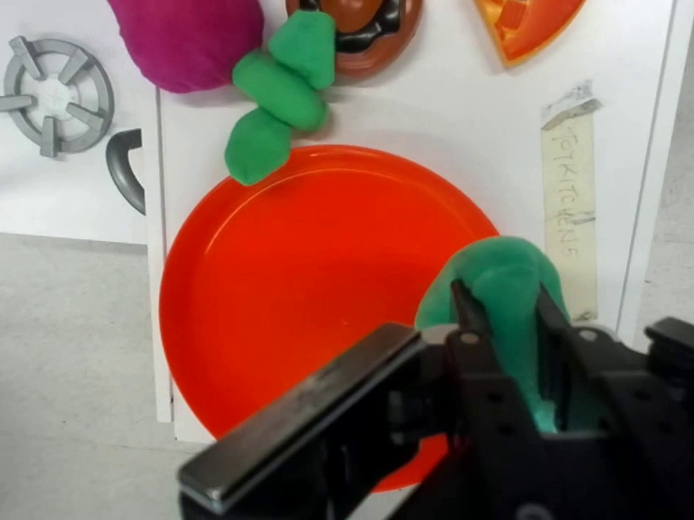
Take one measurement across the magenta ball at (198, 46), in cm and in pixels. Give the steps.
Actual span: about 5.4 cm
Edge pixels: (126, 46), (259, 46)
Span in pixels = 259 - 126 = 133 px
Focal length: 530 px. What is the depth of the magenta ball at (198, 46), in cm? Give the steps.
Depth = focal length * actual span / span in pixels = 530 * 5.4 / 133 = 21.5 cm
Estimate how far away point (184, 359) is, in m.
0.282
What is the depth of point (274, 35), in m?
0.227
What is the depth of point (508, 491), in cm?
7.3
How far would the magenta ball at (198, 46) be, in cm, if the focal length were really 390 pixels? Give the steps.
Depth = focal length * actual span / span in pixels = 390 * 5.4 / 133 = 15.8 cm
